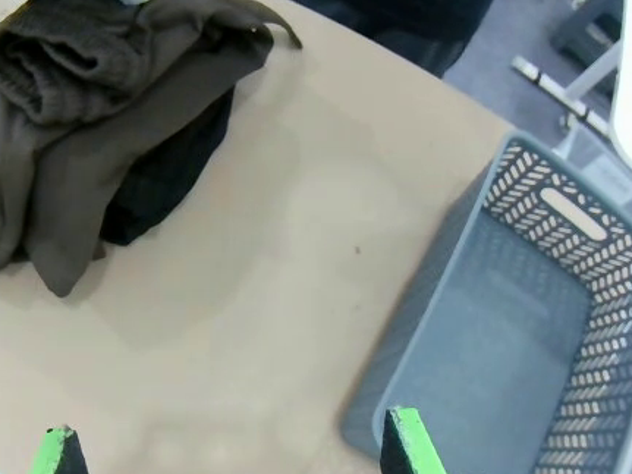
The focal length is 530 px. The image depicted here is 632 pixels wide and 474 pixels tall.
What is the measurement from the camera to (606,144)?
6.179ft

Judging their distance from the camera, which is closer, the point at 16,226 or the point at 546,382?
the point at 16,226

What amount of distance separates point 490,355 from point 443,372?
0.184ft

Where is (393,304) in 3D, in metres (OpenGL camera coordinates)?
(0.074, -0.063, -0.501)

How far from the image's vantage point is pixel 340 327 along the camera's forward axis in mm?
481

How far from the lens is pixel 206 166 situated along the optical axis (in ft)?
1.65

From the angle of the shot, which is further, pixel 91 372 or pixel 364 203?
pixel 364 203

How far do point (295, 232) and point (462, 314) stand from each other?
0.18m

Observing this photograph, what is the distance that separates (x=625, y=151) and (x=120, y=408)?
2.389 feet

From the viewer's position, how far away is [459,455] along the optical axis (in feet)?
1.51

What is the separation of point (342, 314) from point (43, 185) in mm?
282

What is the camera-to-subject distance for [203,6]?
41.3cm

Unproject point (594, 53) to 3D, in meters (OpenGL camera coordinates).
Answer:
(1.188, 0.790, -1.967)

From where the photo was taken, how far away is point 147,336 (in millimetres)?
439

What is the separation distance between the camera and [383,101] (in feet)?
1.91

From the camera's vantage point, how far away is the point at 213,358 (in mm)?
445

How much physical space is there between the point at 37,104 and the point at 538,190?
444 mm

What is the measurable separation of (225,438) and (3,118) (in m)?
0.32

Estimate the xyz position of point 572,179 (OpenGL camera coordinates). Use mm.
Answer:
(239, 57, -457)

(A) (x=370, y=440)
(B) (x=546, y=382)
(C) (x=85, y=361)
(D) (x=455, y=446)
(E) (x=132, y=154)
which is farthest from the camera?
(B) (x=546, y=382)

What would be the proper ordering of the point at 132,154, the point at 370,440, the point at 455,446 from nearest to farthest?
1. the point at 370,440
2. the point at 132,154
3. the point at 455,446

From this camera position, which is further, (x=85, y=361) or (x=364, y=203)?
(x=364, y=203)

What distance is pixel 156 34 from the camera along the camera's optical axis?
0.41 m
